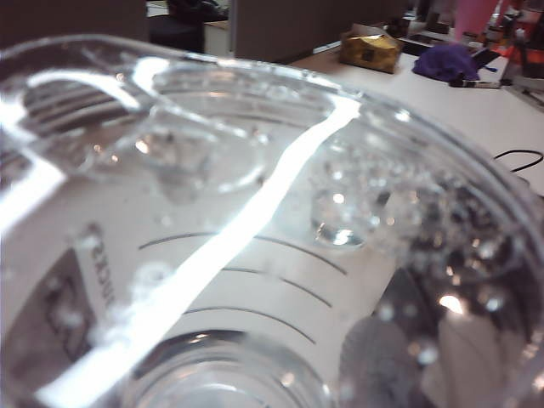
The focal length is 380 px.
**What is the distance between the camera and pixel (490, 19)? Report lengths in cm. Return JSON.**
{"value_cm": 142.2}

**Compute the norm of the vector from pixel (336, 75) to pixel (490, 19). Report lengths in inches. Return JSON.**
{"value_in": 36.8}

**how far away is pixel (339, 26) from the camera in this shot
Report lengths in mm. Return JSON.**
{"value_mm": 1022}

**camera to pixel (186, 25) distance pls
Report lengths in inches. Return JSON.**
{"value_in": 32.9}

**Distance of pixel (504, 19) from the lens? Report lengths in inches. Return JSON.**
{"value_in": 55.5}

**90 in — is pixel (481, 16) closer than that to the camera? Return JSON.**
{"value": true}

